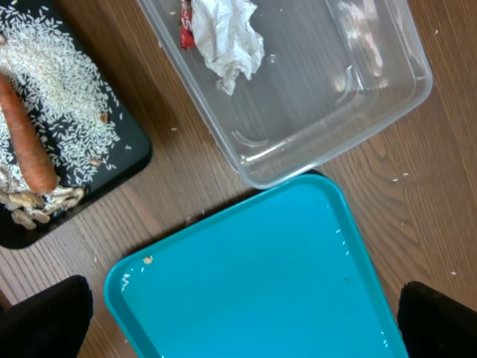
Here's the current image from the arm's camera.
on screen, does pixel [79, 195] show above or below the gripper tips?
In the photo, pixel [79, 195] is above the gripper tips.
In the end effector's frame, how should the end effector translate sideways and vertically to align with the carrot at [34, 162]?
To center the carrot at [34, 162] on the tool axis, the gripper moves 8.2 in to the left and 2.0 in down.
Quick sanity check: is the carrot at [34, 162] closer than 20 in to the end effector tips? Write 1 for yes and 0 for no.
1
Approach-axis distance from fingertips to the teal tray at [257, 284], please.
About 9.1 in, forward only.
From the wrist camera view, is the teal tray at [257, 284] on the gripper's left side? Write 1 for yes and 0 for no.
0
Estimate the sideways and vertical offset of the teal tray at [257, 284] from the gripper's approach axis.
Shift 0.5 in to the right and 8.7 in down.
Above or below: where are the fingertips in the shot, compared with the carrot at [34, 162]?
The fingertips appear below the carrot at [34, 162] in the shot.
